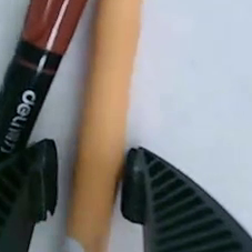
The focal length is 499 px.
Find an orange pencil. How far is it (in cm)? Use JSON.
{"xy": [108, 66], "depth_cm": 14.0}
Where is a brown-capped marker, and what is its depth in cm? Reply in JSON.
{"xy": [54, 21], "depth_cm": 13.4}
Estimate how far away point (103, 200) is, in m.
0.143
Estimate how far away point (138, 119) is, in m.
0.146
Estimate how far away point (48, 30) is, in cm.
13.5
